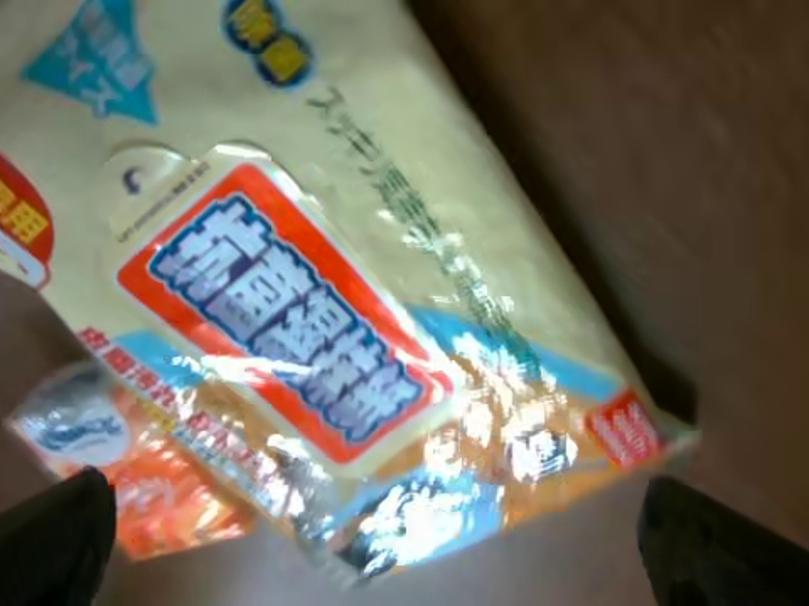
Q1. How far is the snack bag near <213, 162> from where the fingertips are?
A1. 7.6 centimeters

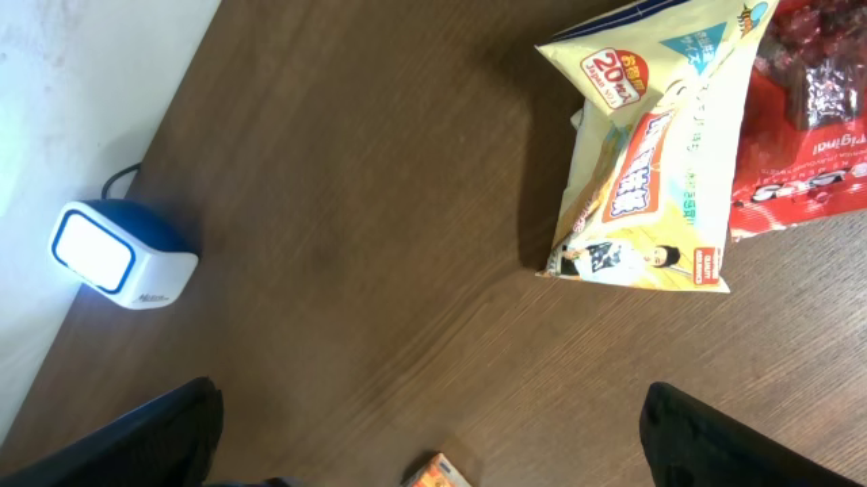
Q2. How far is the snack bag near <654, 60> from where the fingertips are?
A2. 23.4 centimeters

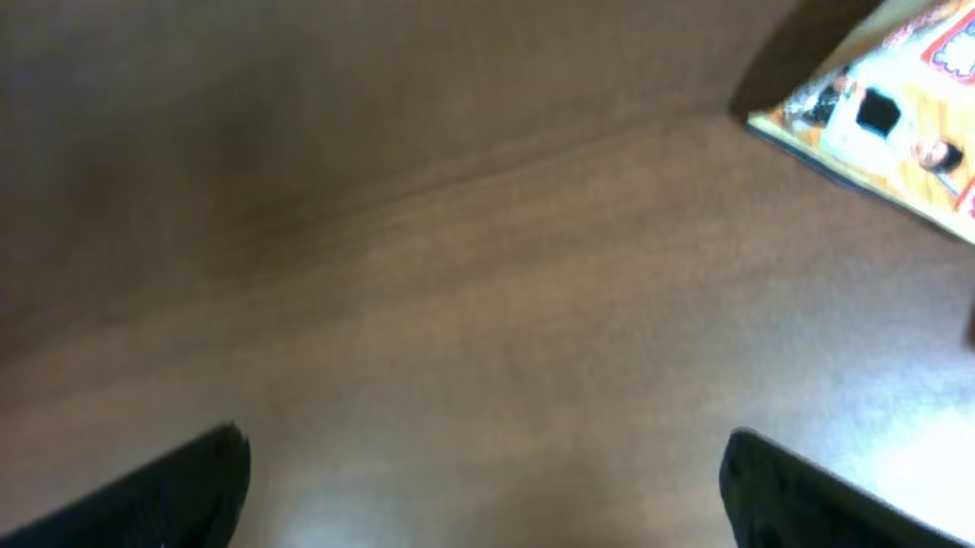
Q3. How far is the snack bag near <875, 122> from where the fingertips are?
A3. 29.2 centimeters

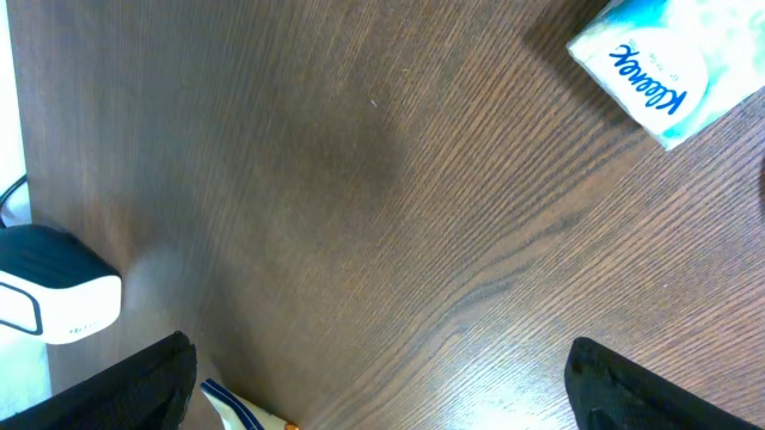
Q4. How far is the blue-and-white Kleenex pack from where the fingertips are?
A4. 12.8 centimeters

